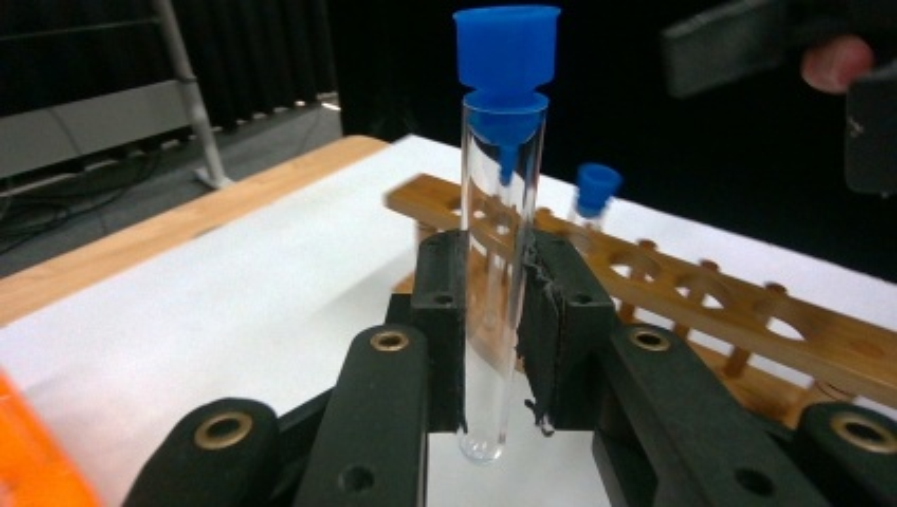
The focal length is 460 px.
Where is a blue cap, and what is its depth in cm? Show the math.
Pixel: (599, 180)
Edges: (599, 165), (599, 212)
Apparent size = 212 - 165 = 47 px
True size ≈ 2.0 cm
Distance = focal length × true size / apparent size = 460 × 2.0 / 47 = 19.6 cm
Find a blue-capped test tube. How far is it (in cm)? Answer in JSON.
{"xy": [506, 34], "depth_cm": 5.8}
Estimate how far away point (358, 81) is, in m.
1.40
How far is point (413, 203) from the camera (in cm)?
25.3
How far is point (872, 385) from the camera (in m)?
0.16
